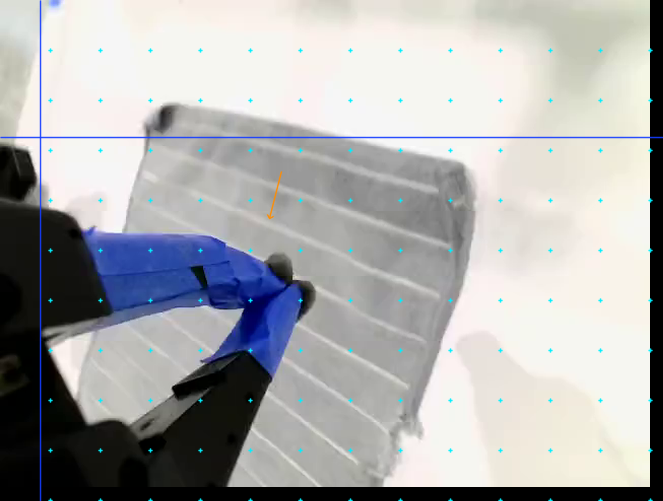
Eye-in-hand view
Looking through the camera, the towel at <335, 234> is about 25.0 centimeters away.
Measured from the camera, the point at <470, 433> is 19.5 centimeters away.
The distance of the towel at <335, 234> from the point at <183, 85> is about 20.0 centimeters.
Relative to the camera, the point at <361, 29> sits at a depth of 24.7 centimeters.
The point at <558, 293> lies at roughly 18.0 centimeters from the camera.
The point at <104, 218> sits 42.8 centimeters from the camera.
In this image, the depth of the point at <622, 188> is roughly 16.9 centimeters.
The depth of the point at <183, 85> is 36.0 centimeters.
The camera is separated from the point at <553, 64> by 18.4 centimeters.
